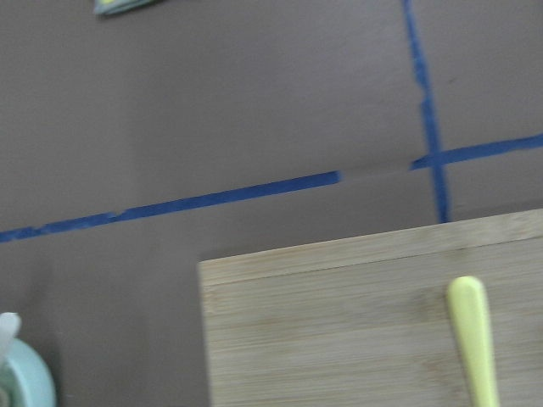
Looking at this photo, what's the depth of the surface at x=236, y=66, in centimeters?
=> about 33.6cm
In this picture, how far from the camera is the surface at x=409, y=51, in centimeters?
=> about 31.1cm
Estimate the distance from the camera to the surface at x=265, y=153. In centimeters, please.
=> about 32.4cm
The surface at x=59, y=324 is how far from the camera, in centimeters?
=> about 34.3cm
